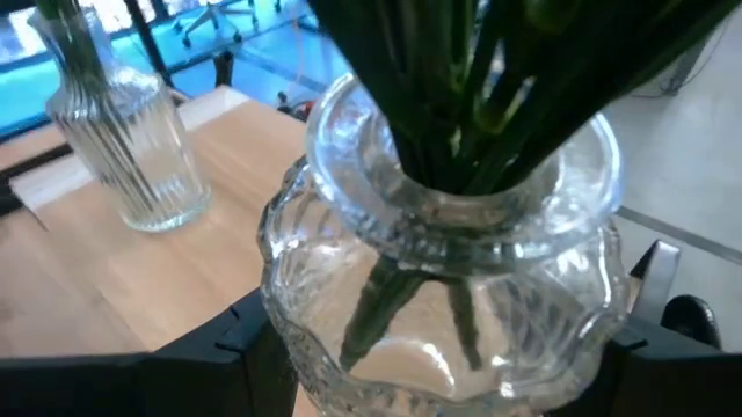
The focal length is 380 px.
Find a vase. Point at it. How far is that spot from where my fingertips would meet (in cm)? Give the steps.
Where the fingertips would meet: pixel (413, 272), depth ≈ 10.9 cm
Vase: pixel (111, 111), depth ≈ 20.4 cm
Ahead = object depth − fingertip depth = 20.4 − 10.9 = 9.5 cm
Right of the fingertips ≈ -15.6 cm
Down from the fingertips ≈ -7.2 cm
Straight-line distance = √(ahead² + right² + down²) = √(9.5² + (-15.6)² + (-7.2)²) = 19.6 cm
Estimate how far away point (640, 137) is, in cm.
208.5
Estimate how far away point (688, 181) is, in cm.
179.6
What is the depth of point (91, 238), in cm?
25.1
